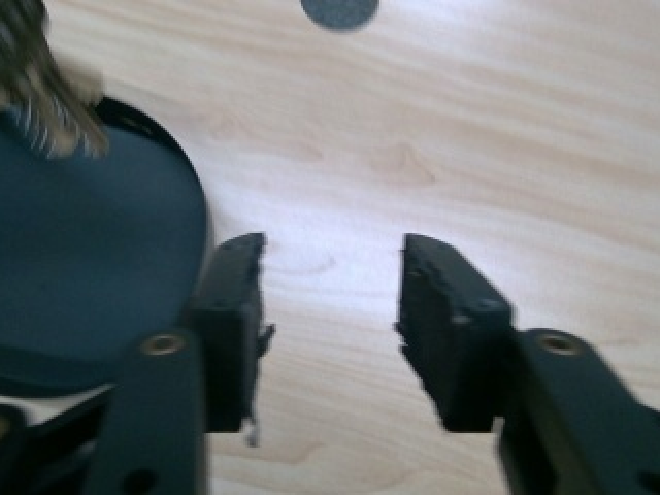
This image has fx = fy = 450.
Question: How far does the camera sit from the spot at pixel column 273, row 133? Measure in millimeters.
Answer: 256 mm

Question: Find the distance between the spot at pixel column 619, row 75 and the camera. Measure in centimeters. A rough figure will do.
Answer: 29 cm

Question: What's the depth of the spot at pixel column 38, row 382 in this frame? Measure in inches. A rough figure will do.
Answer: 8 in

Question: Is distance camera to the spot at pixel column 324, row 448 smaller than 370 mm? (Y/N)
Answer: Y

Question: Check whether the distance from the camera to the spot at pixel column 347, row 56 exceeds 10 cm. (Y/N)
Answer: Y

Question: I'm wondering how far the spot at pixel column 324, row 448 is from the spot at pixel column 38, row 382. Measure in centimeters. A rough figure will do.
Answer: 15 cm

